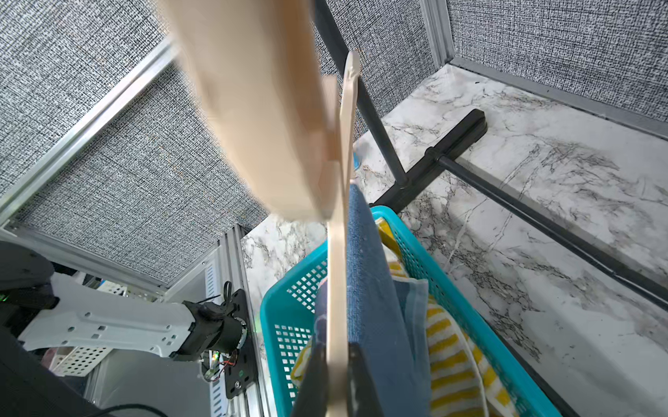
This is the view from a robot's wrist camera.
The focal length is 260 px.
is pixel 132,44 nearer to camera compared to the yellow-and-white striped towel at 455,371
no
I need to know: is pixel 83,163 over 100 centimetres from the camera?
no
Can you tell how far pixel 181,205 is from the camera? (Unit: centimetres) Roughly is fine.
70 centimetres
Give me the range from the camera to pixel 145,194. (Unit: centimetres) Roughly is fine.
65 centimetres
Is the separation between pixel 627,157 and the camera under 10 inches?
no
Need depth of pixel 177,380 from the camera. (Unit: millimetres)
592 millimetres
